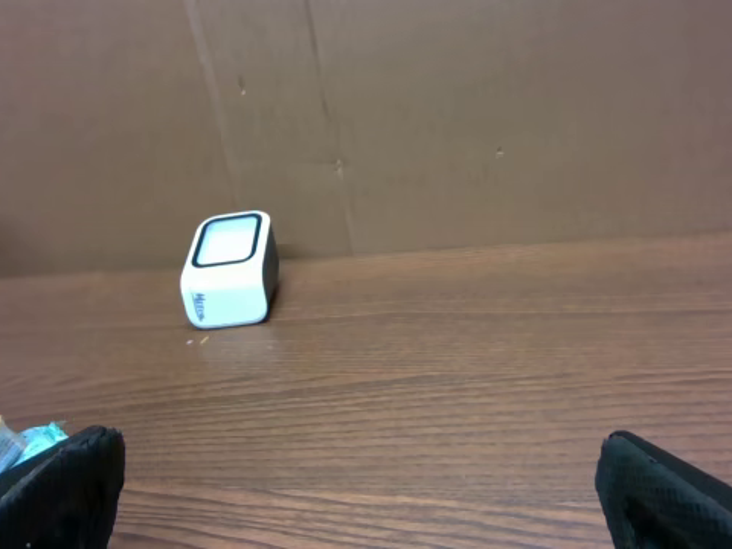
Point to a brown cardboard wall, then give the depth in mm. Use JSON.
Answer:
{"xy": [491, 105], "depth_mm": 546}

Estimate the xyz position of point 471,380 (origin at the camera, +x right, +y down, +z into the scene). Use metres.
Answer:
(0.084, 0.084, 0.394)

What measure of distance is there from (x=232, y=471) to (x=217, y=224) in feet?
1.018

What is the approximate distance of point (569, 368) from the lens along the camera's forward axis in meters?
0.388

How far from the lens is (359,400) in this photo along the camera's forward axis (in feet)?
1.285

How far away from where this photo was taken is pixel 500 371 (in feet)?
1.309

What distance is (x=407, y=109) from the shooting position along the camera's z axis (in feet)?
1.855

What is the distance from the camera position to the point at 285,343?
0.483 m

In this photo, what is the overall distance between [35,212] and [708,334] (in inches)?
34.03

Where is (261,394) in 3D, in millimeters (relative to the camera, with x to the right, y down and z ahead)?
(-88, 101, 418)

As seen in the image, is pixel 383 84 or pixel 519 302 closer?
pixel 519 302

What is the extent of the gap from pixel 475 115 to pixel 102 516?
1.780 ft

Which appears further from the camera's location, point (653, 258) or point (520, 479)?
point (653, 258)

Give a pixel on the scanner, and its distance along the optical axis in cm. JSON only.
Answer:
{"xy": [231, 270], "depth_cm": 51.2}

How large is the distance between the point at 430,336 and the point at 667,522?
385 mm

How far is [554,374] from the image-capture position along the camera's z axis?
38.5cm

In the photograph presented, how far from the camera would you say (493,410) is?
0.359 metres

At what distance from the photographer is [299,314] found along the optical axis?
53.3 cm

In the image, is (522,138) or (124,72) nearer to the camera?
(522,138)
